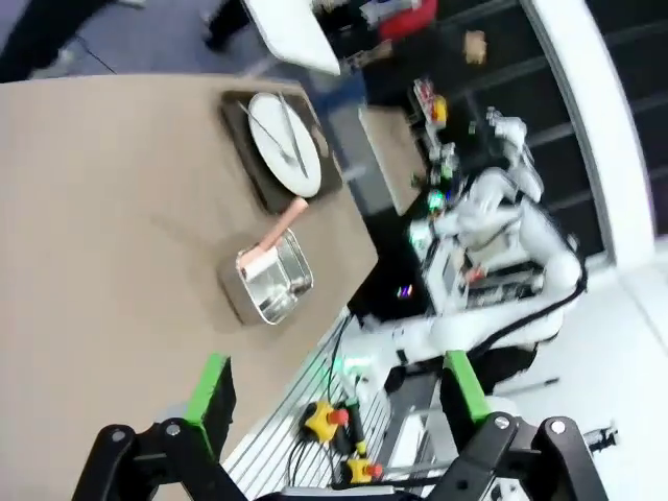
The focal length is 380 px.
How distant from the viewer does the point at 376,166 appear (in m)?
1.85

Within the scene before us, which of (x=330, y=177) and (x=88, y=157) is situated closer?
(x=88, y=157)

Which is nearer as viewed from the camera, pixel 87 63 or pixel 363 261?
pixel 363 261

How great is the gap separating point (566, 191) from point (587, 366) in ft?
6.43

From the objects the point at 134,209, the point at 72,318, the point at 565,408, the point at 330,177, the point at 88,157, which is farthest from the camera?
the point at 565,408

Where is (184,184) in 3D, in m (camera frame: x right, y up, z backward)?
(-0.238, 0.116, -0.569)

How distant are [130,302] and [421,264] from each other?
5.565 feet

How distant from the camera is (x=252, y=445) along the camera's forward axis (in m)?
0.71

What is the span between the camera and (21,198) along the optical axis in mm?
326

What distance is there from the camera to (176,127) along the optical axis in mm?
583

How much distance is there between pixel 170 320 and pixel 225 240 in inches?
7.33

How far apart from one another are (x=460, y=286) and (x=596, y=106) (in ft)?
8.35

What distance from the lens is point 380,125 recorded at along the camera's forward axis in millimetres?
2077

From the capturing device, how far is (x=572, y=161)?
3458mm

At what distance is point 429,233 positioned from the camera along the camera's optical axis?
79.24 inches

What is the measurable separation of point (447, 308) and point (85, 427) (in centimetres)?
204.6

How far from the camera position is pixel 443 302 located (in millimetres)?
2098

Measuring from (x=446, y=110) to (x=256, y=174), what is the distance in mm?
3720

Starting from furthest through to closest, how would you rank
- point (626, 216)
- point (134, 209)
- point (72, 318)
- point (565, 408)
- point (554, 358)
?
point (626, 216) > point (554, 358) > point (565, 408) > point (134, 209) > point (72, 318)

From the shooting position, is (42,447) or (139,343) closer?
(42,447)

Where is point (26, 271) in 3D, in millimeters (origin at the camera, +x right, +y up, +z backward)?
(-334, -17, -317)

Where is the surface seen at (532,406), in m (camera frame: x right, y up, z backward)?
(1.647, -1.238, -2.657)

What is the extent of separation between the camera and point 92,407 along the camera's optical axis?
0.34 metres
